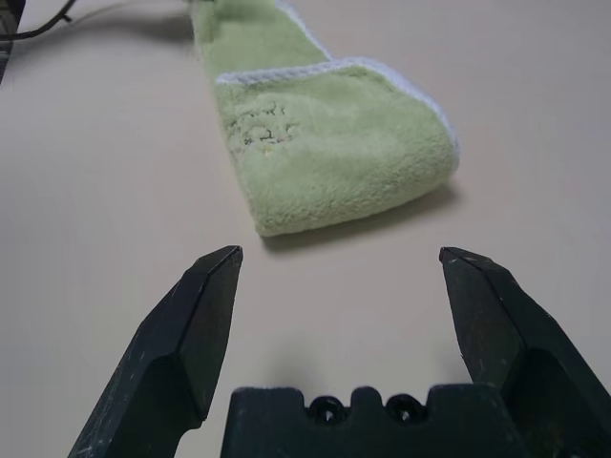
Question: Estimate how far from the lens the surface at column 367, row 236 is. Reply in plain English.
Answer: About 0.213 m from the camera.

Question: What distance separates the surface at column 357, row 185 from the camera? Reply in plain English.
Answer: It's about 0.168 m away.

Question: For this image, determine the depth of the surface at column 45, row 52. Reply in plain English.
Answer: I'd say 0.344 m.

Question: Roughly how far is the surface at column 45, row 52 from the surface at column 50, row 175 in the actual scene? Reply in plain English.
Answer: It comes to 0.188 m.

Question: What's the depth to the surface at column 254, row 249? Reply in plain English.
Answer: Its depth is about 0.202 m.

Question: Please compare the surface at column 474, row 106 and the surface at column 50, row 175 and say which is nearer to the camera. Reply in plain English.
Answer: The surface at column 50, row 175 is in front.

